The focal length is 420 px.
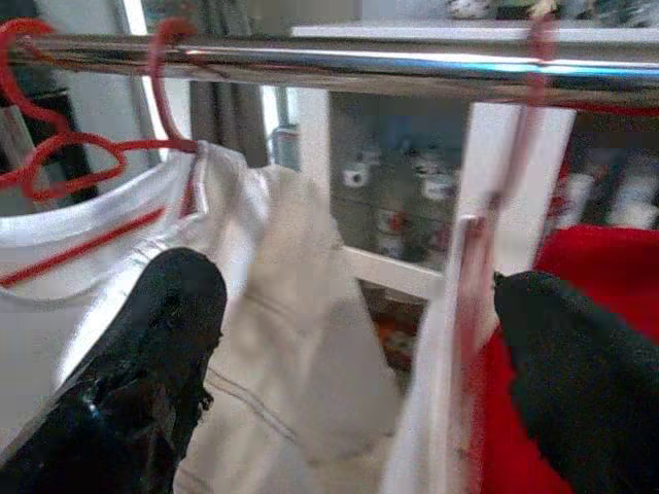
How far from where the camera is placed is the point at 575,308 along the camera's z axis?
7.7 centimetres

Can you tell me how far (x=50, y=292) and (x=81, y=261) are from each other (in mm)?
29

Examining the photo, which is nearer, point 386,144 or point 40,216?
point 40,216

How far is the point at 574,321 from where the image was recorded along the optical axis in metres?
0.076

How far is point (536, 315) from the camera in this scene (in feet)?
0.286

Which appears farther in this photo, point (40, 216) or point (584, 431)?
point (40, 216)

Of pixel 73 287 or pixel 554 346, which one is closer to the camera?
pixel 554 346

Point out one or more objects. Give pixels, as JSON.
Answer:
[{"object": "red hanger hook", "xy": [539, 86]}]

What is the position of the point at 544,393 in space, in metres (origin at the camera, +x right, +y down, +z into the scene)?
(0.043, 0.030, 0.083)

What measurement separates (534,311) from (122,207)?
1.055 ft

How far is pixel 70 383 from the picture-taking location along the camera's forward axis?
0.200 feet

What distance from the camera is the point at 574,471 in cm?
7.5

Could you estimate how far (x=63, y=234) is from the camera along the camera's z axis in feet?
0.998

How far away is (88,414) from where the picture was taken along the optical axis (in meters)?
0.057

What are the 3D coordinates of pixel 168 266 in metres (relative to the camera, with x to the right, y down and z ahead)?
(-0.034, 0.005, 0.088)

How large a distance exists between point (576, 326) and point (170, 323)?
74mm

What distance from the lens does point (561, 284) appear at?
8.6cm
